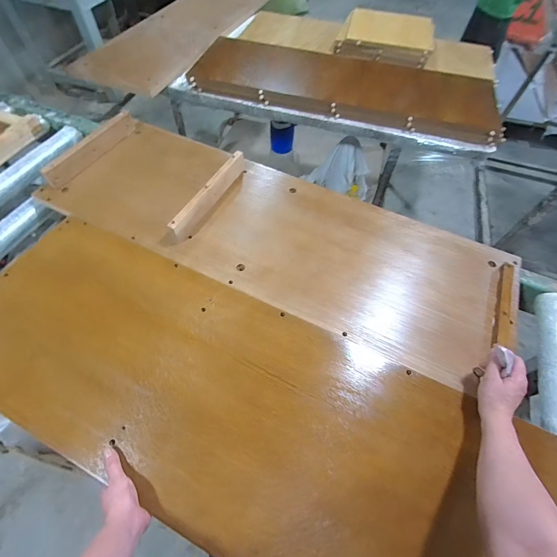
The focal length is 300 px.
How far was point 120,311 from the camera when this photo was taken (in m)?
0.611

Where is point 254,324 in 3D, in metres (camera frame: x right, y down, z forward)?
(-0.049, 0.095, 0.617)

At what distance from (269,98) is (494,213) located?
5.016ft

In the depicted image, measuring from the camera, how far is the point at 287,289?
0.679 m

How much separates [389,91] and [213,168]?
71.5 centimetres

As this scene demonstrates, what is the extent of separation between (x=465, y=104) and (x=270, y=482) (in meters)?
1.240

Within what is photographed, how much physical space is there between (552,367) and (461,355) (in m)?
0.218

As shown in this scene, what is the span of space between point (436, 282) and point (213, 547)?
64.5 cm

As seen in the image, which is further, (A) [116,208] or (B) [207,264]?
(A) [116,208]

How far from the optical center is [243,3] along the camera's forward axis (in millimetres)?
1497

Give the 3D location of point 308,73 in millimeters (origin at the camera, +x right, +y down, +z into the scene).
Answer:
(115, -786, 1157)

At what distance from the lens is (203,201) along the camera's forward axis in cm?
74.5

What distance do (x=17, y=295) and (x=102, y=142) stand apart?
1.625 feet

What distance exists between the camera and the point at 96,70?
1.177 meters

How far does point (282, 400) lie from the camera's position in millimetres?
546

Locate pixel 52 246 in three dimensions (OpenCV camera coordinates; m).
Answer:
(-0.529, -0.074, 0.705)

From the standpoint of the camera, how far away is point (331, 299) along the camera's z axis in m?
0.667

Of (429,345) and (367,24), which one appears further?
(367,24)

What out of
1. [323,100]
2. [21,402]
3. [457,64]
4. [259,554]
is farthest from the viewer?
[457,64]

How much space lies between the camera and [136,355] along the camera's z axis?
0.579m

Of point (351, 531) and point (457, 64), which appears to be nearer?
point (351, 531)

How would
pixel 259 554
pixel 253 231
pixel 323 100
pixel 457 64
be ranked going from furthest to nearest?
pixel 457 64, pixel 323 100, pixel 253 231, pixel 259 554

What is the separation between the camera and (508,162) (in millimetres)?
2260
